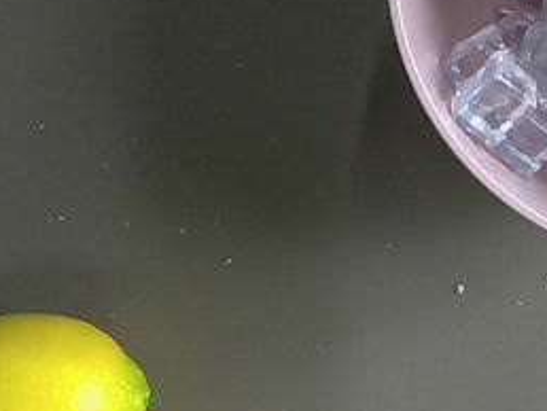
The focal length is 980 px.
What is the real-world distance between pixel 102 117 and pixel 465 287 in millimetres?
169

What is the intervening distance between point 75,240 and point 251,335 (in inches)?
3.33

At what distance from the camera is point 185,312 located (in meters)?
0.428

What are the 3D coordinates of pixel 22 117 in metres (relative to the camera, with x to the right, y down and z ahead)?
(-0.105, -0.038, 0.434)

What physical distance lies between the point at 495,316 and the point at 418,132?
8.4 cm

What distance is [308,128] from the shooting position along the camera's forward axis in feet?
1.360

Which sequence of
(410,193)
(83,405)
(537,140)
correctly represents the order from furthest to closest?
(410,193) > (83,405) > (537,140)

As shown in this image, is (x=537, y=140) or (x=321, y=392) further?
(x=321, y=392)

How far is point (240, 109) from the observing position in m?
0.419

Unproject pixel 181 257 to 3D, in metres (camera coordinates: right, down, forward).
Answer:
(-0.038, 0.022, 0.427)

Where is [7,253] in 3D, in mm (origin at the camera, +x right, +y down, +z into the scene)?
(-111, 19, 439)

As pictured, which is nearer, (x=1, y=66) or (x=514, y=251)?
(x=514, y=251)

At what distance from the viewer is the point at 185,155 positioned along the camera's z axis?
1.390 ft

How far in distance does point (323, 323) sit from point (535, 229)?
0.319 feet

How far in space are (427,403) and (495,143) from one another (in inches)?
5.10

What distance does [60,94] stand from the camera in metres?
0.431

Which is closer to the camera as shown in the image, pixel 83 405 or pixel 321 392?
pixel 83 405

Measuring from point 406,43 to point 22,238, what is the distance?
0.669 ft

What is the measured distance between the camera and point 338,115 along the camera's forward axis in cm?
41.2

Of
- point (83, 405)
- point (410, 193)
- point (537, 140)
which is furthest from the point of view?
point (410, 193)

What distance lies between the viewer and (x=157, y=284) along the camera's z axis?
42.9cm

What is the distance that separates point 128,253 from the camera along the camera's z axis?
430 mm

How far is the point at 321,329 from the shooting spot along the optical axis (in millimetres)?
419
